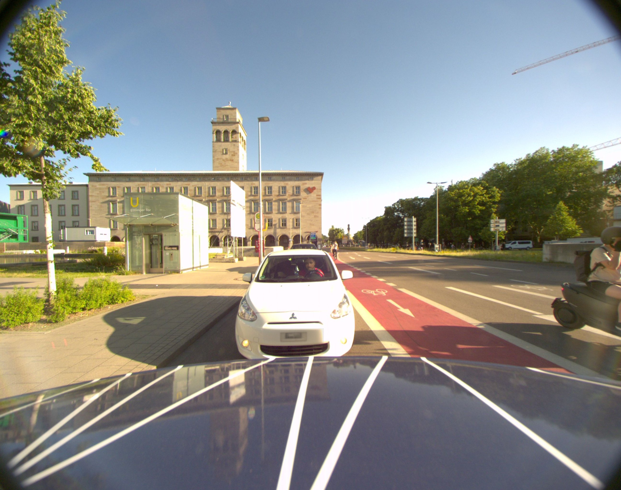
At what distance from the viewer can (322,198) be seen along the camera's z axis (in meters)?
56.2

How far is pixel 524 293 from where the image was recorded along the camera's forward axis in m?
6.58

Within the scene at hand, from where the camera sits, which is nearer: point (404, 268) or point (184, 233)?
point (184, 233)

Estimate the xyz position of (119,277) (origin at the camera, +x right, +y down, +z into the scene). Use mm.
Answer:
(-9692, 1506, 10997)

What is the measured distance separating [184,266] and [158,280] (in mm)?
1855

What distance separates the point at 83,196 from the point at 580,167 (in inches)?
4876

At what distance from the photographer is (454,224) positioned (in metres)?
57.5

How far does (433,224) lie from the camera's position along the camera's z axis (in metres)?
54.4

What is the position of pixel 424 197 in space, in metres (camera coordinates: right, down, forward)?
(38.86, -17.19, 74.93)

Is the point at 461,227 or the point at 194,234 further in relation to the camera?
the point at 461,227

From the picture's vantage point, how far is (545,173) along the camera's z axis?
52.5 meters

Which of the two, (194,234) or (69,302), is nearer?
(69,302)

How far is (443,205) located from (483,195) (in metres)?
9.55

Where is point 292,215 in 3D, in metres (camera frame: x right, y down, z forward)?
(-4.87, -8.09, 55.95)

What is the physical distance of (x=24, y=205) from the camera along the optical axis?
2282 inches

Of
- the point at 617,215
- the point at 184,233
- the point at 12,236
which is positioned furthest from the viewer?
the point at 12,236

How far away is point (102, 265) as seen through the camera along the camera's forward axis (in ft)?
44.8

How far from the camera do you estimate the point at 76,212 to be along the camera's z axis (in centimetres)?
5869

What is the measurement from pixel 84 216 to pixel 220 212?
37600mm

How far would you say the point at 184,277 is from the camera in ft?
35.7

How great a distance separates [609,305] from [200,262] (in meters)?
15.2

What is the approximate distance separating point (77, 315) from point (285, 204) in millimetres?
58893

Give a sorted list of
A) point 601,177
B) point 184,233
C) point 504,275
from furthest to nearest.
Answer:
1. point 601,177
2. point 184,233
3. point 504,275
